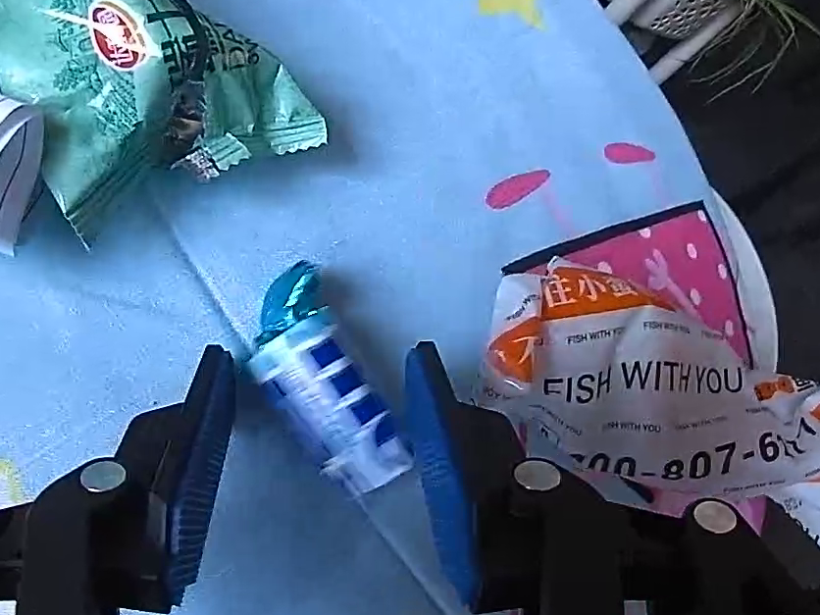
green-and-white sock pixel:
no green-and-white sock in view
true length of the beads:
not in view
